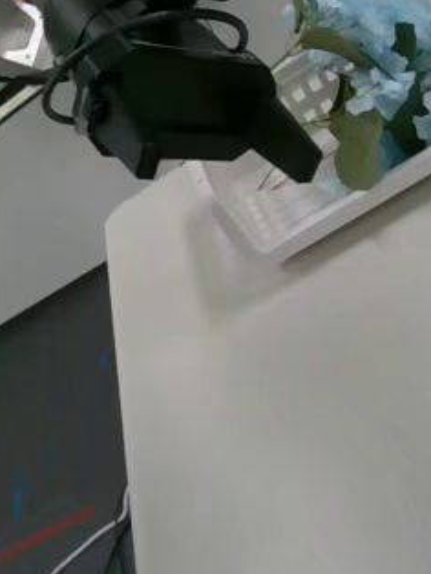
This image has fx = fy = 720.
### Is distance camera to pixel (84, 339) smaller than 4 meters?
Yep.

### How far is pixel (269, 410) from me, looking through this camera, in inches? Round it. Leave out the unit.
25

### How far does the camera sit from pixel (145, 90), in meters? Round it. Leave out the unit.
0.37

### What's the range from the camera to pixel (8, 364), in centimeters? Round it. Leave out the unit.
260

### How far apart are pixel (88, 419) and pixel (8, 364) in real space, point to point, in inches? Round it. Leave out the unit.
25

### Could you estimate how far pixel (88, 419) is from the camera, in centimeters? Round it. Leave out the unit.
209

